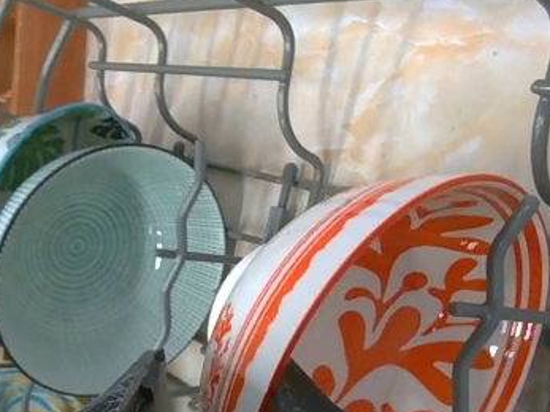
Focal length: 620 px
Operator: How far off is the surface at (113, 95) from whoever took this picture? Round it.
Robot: ~0.40 metres
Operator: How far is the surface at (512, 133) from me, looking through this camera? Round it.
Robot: ~0.22 metres
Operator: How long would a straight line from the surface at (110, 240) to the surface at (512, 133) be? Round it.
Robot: ~0.18 metres
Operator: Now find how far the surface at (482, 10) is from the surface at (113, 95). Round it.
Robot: ~0.24 metres
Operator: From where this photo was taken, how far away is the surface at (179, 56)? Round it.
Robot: ~0.36 metres
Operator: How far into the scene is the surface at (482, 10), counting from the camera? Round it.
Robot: ~0.24 metres
